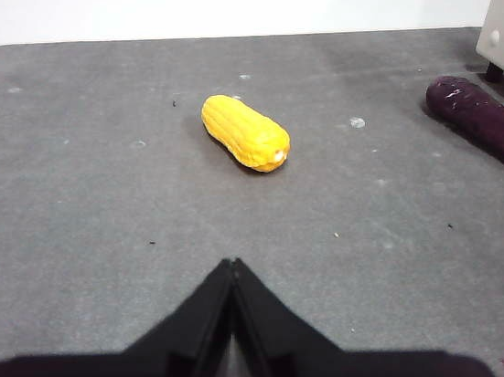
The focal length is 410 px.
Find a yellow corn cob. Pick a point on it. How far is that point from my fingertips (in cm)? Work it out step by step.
Where the fingertips would meet: pixel (234, 288), depth ≈ 12.3 cm
Yellow corn cob: pixel (244, 132), depth ≈ 36.1 cm
Forward = object depth - fingertip depth = 36.1 - 12.3 = 23.8 cm
Right of the fingertips ≈ 1.1 cm
Down from the fingertips ≈ -7.9 cm
Total distance = √(forward² + right² + down²) = √(23.8² + 1.1² + (-7.9)²) = 25.1 cm
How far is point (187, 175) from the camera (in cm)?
37.1
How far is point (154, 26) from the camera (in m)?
0.712
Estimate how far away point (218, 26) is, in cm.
71.8
